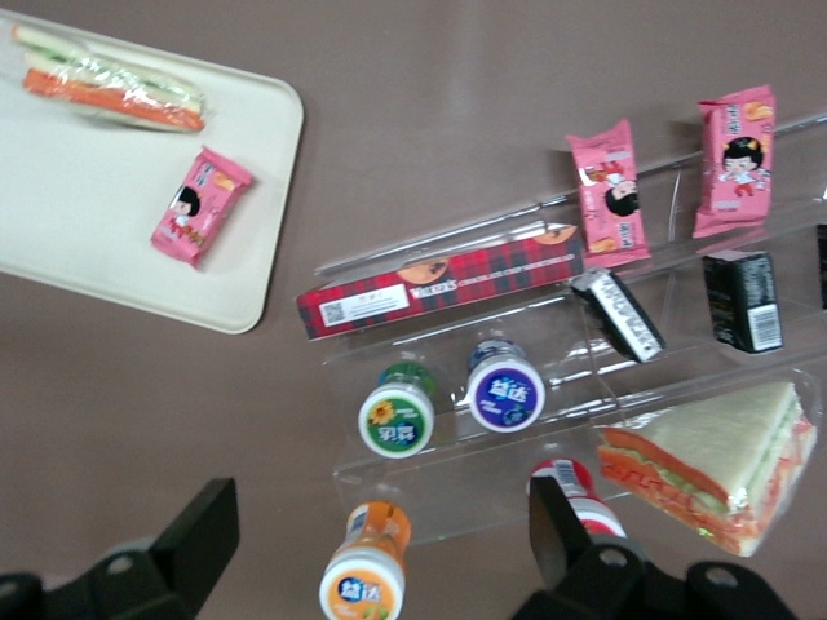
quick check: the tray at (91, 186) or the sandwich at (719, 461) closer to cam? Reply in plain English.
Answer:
Closer: the sandwich
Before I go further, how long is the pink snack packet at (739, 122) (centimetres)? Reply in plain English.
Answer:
It's 11.2 centimetres long.
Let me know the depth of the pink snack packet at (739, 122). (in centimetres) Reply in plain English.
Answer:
The pink snack packet at (739, 122) sits about 41.1 centimetres away.
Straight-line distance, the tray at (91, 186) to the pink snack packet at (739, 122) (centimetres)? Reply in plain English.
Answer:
About 63.5 centimetres, straight-line.
